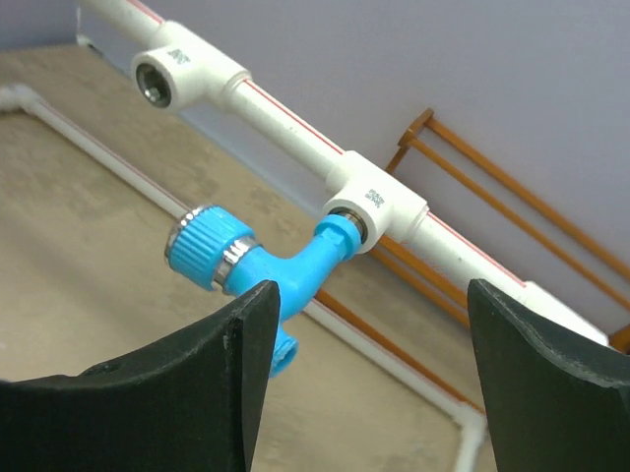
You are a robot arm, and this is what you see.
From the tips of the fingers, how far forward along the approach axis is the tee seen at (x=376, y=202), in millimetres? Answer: 96 mm.
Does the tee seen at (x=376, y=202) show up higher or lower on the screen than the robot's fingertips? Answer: Higher.
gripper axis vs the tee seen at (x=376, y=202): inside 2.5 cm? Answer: No.
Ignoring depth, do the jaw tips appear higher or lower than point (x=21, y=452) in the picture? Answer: Higher.
